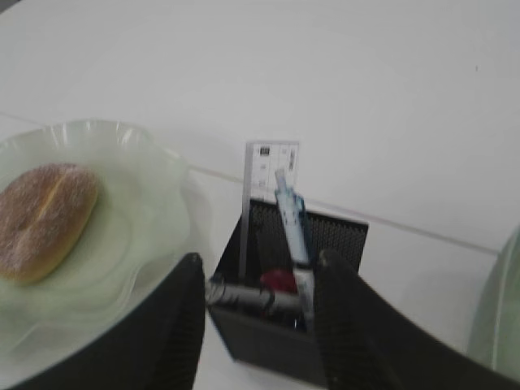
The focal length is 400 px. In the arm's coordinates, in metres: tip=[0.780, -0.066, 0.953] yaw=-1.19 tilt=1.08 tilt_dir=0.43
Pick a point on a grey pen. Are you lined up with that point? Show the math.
Grey pen: at (253, 298)
Spot straight below the gripper: (276, 386)
Gap right in the picture ≈ -0.009 m
Gap up in the picture ≈ 0.024 m
Picture right, in the arm's axes = (cos(yaw), sin(yaw)) = (cos(-1.19), sin(-1.19)) = (0.372, -0.928)
Picture up, in the arm's axes = (-sin(yaw), cos(yaw)) = (0.928, 0.372)
Move = gap right × picture right + gap up × picture up = -0.009 × (0.372, -0.928) + 0.024 × (0.928, 0.372) = (0.019, 0.017) m
Goal = tip + move = (0.780, -0.066) + (0.019, 0.017) = (0.799, -0.049) m
Distance to move = √(0.019² + 0.017²) = 0.025 m
Lined up (within 0.02 m)? 0.025 ≥ 0.02, so no
